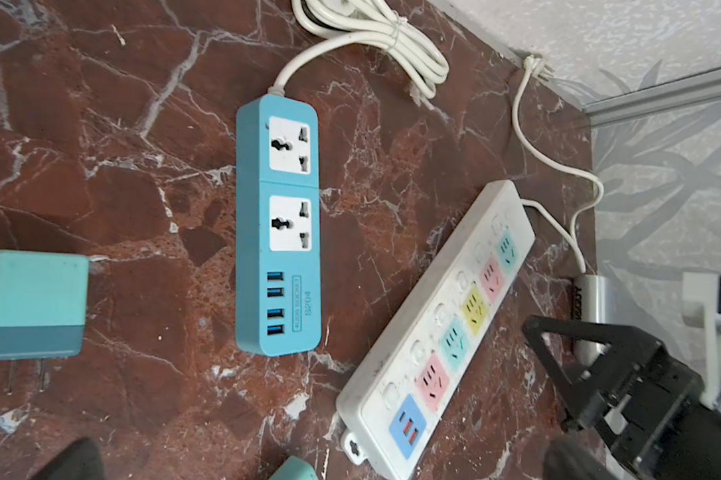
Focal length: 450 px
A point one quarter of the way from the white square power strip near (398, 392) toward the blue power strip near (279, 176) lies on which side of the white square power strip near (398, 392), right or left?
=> left
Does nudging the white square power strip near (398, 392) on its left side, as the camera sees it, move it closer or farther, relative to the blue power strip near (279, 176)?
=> farther
